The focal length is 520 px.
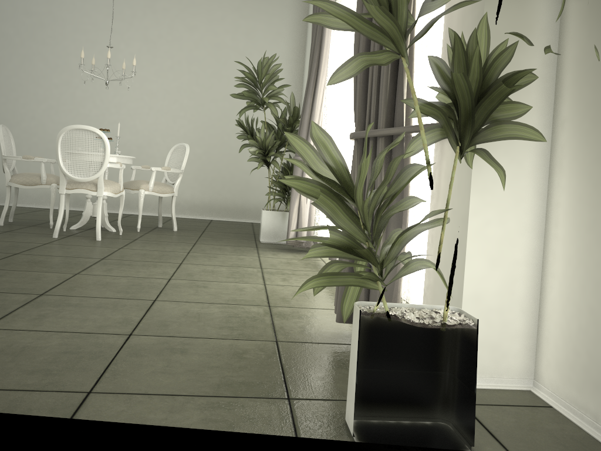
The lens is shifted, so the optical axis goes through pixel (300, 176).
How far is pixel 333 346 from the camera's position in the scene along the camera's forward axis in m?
2.23

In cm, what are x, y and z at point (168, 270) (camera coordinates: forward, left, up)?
(366, 94, -66)

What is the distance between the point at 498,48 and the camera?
5.57 ft

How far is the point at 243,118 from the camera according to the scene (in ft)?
26.8

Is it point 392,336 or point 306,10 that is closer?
point 392,336

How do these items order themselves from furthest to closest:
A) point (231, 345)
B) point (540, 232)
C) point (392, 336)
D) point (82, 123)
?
1. point (82, 123)
2. point (231, 345)
3. point (540, 232)
4. point (392, 336)

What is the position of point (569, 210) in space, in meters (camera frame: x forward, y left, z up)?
(1.80, -0.94, -0.12)

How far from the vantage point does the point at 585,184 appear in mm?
1731

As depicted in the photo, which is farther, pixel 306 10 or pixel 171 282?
pixel 306 10

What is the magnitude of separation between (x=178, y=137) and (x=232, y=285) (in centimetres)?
514

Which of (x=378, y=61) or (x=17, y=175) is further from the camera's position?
(x=17, y=175)

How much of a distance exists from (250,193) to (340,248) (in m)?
6.76

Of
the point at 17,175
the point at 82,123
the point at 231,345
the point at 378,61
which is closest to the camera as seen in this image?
the point at 378,61

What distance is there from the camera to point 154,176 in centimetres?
587

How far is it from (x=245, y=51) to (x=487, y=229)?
6.81 m

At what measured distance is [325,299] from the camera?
314 centimetres

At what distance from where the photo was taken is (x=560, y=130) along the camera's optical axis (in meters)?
1.89

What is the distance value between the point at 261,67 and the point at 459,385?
4.47 m

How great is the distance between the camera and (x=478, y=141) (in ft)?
5.25

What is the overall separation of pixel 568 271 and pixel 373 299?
801 millimetres

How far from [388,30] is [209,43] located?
6929 millimetres

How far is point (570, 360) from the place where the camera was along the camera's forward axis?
173cm

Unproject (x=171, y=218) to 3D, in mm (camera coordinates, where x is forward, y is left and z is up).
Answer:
(7806, 1950, -627)
